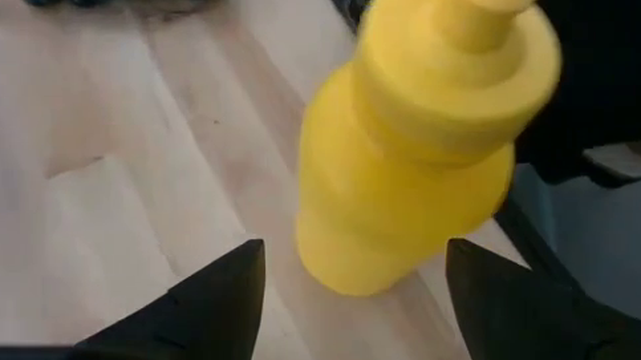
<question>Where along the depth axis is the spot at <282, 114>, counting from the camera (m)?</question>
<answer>Approximately 0.291 m.</answer>
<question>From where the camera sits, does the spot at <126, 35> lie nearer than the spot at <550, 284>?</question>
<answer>No.</answer>
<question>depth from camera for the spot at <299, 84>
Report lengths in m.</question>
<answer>Approximately 0.301 m.</answer>
